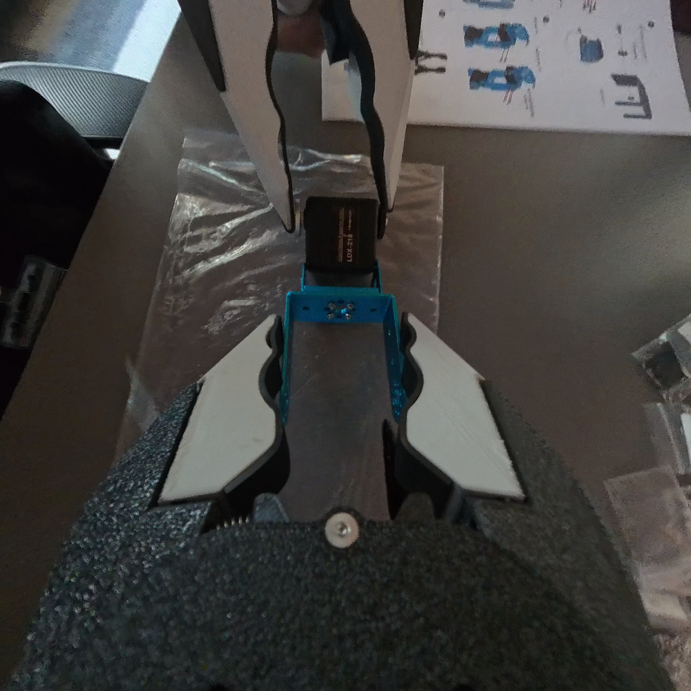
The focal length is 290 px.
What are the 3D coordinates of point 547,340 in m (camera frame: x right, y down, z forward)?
(0.131, -0.003, 0.187)

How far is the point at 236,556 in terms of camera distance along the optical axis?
0.158 feet

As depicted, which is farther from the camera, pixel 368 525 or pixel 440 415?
pixel 440 415

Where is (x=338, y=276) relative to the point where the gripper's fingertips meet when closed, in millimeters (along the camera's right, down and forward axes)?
(-3, -24, 13)

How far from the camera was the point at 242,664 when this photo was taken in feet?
0.12

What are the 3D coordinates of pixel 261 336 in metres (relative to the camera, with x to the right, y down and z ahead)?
(-0.033, -0.003, 0.113)

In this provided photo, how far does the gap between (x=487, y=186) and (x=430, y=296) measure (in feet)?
0.31

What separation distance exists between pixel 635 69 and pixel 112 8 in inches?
70.36

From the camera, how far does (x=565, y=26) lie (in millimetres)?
232

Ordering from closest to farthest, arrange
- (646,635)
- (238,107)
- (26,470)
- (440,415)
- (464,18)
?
1. (646,635)
2. (440,415)
3. (238,107)
4. (26,470)
5. (464,18)

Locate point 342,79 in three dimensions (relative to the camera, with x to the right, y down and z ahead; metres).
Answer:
(-0.002, -0.193, 0.211)

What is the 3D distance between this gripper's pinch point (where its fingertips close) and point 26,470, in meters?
0.19

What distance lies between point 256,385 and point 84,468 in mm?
144

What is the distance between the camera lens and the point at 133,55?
3.550ft

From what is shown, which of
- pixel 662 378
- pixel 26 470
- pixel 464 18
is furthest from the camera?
pixel 464 18

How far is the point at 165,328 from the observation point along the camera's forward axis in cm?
17.4

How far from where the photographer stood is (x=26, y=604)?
145mm

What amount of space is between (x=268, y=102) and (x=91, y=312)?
0.502 feet

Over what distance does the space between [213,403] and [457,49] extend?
12.05 inches

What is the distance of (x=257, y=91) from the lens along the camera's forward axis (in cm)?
12.7

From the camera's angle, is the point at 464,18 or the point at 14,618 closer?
the point at 14,618

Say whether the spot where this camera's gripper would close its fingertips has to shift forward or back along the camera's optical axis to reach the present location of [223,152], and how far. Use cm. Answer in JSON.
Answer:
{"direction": "forward", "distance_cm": 4.4}

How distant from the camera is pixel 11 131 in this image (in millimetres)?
211

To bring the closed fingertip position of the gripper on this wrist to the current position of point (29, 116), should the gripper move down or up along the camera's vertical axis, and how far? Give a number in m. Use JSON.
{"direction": "up", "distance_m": 0.164}

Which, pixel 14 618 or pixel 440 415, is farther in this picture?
pixel 14 618

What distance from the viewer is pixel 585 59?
228mm

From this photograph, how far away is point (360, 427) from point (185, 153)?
0.21 meters
